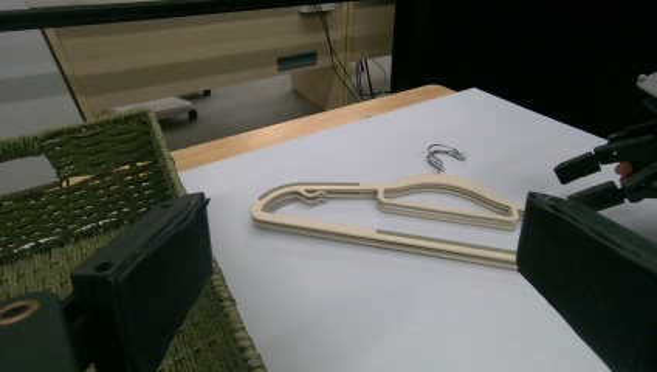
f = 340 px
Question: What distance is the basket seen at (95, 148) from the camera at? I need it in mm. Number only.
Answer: 309

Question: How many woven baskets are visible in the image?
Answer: One basket

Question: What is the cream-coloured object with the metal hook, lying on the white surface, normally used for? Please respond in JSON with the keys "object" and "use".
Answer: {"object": "clothes hanger", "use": "hanging garments"}

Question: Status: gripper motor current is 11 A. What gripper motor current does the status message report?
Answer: 11 A

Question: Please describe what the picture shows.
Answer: The picture shows cream clothes hangers with metal hooks lying on a white surface beside a green woven basket, with dark gripper fingers in the foreground and another gripper at the right.

